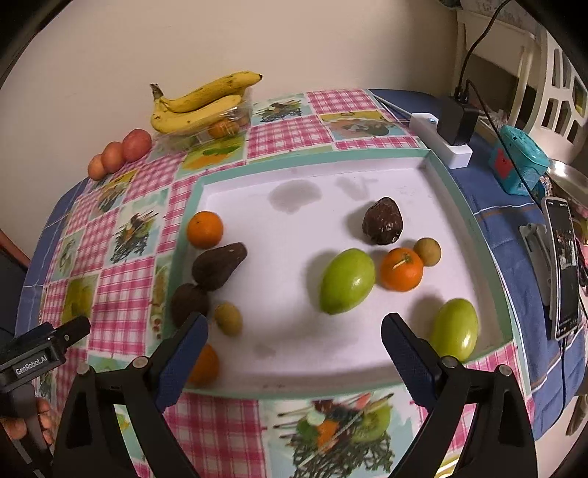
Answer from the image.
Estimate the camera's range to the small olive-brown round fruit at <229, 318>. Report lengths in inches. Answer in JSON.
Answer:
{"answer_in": 6.7}
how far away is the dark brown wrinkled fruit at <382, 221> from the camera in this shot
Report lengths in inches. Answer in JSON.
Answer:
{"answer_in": 7.0}
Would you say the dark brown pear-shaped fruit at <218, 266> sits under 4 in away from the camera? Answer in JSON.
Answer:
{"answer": false}
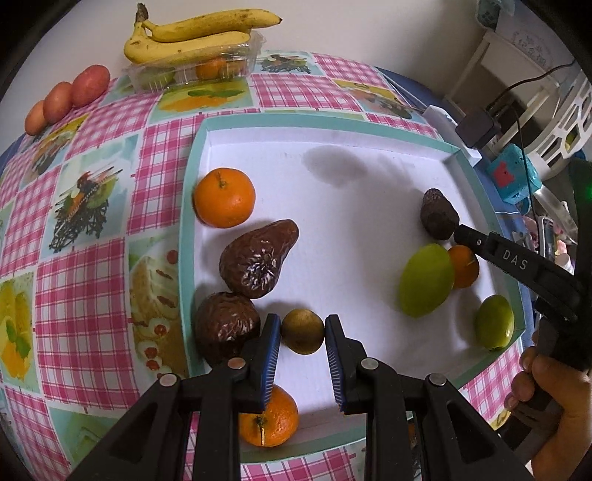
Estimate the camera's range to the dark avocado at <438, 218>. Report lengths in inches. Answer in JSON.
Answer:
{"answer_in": 6.2}
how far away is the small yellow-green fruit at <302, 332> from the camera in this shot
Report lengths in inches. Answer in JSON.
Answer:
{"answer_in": 4.5}
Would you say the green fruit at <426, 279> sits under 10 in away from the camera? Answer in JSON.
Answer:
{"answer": true}
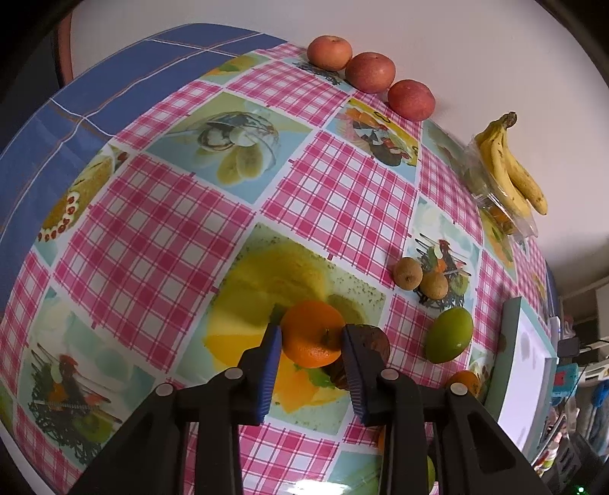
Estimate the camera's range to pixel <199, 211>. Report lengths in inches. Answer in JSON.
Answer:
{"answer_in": 5.8}
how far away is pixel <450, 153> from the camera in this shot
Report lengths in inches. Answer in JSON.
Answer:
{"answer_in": 12.4}
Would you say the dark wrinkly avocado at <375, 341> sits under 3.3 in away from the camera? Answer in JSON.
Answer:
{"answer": false}
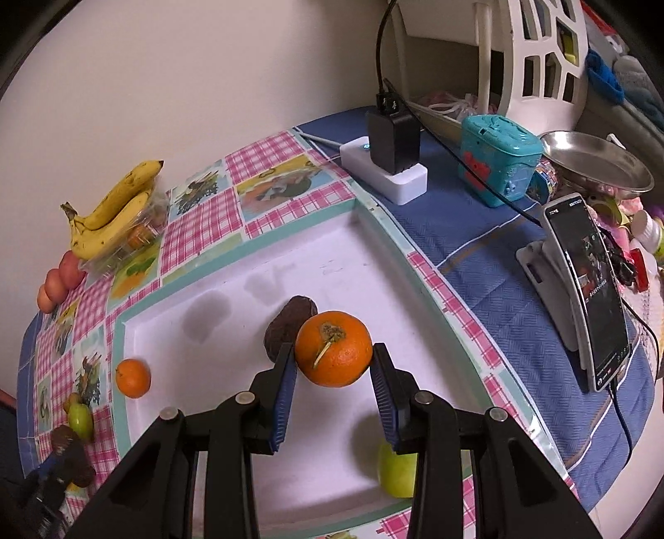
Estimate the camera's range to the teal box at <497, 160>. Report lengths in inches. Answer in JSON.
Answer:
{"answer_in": 7.4}
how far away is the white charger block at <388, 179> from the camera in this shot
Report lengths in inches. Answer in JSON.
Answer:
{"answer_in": 9.6}
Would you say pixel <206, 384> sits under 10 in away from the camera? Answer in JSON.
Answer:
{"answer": true}
